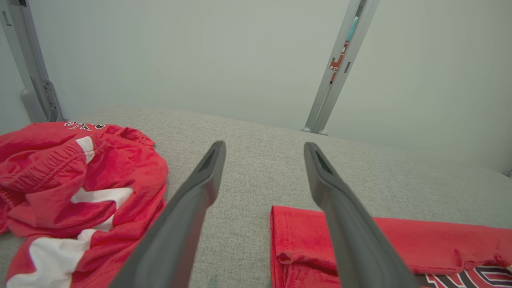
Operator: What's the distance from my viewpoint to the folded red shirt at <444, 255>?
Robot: 8.0 in.
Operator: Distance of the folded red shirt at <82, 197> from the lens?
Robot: 6.5 in.
